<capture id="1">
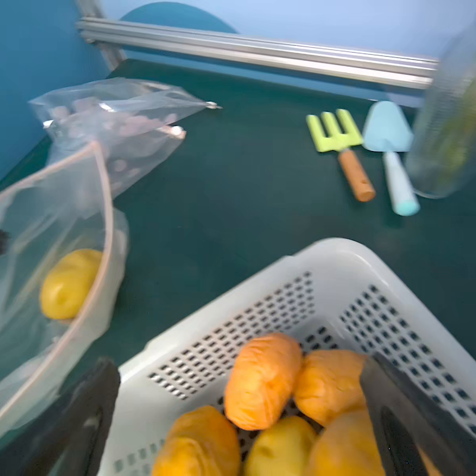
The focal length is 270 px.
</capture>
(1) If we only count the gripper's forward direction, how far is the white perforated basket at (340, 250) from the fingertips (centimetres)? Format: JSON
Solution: {"value_cm": 14}
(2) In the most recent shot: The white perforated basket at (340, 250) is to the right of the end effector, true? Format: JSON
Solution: {"value": true}
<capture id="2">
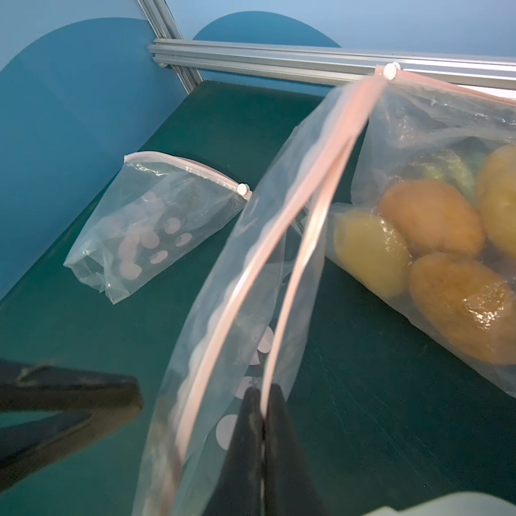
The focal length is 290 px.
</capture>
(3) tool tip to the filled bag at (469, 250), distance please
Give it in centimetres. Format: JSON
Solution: {"value_cm": 22}
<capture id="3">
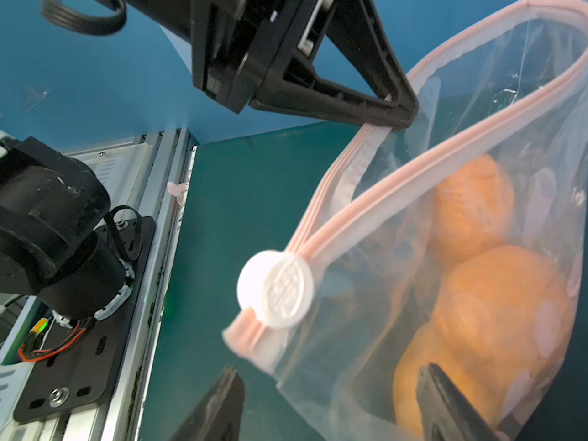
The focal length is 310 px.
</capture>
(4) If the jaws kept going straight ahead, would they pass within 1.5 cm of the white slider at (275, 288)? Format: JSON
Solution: {"value": false}
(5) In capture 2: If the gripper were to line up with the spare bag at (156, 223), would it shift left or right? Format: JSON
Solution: {"value": "left"}
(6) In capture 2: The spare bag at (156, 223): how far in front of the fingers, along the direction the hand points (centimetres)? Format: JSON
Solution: {"value_cm": 30}
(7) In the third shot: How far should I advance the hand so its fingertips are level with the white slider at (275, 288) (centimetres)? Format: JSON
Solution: {"value_cm": 1}
